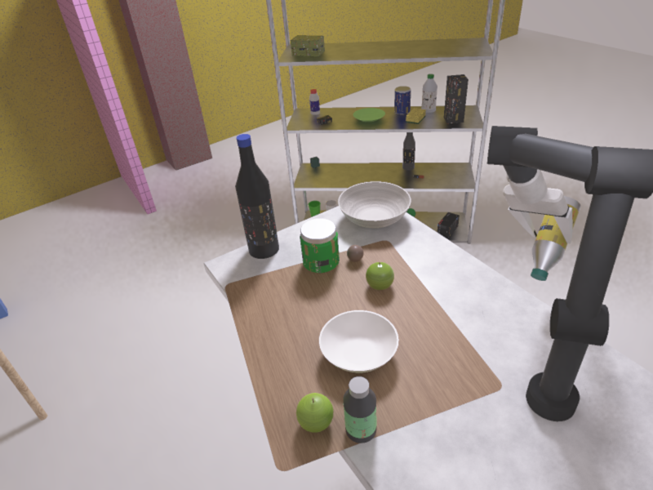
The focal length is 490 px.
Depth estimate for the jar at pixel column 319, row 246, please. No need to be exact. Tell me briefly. 107 centimetres or so.
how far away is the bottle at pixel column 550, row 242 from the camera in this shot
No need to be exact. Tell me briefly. Depth: 94 centimetres.
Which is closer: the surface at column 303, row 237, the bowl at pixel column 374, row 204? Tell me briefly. It's the surface at column 303, row 237.
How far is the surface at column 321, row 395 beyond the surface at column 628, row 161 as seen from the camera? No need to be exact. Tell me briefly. About 24 centimetres.
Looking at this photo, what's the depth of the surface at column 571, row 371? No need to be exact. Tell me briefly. Estimated at 74 centimetres.
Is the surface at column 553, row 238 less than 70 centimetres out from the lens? No.
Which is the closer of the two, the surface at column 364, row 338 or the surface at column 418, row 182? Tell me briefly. The nearer one is the surface at column 364, row 338.
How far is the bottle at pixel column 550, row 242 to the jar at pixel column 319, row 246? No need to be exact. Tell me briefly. Somewhere around 47 centimetres.
